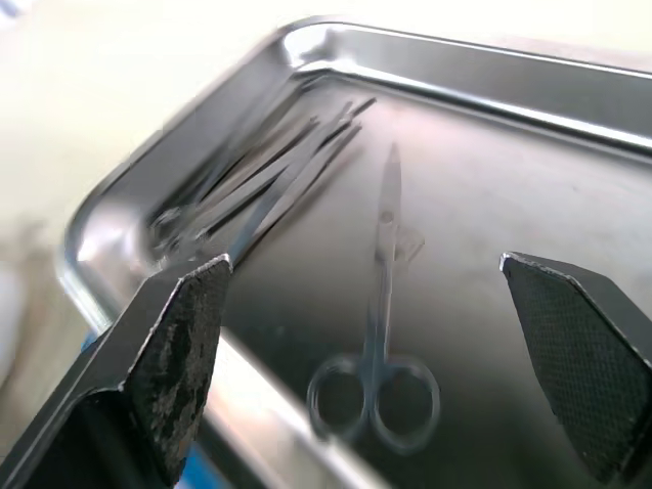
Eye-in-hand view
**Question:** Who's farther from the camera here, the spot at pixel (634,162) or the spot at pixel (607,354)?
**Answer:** The spot at pixel (634,162).

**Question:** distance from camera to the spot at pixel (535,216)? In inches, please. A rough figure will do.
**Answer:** 6 inches.

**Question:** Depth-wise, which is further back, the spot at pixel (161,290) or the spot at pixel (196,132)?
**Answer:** The spot at pixel (196,132).

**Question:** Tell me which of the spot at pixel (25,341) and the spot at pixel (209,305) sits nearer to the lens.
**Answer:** The spot at pixel (209,305).

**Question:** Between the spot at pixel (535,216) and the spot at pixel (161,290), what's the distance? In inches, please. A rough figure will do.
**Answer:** 6 inches.

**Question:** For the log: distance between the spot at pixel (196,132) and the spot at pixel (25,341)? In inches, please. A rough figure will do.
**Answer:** 6 inches.

